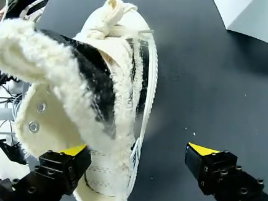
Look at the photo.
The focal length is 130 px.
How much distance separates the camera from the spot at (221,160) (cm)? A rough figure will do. Approximately 7 centimeters.
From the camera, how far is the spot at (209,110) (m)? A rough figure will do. The spot at (209,110) sits about 0.15 meters away.
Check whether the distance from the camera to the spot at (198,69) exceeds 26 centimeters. no
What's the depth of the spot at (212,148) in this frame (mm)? The depth is 148 millimeters.
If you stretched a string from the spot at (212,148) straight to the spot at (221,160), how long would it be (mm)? 101 millimeters
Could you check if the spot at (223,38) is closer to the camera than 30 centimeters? yes
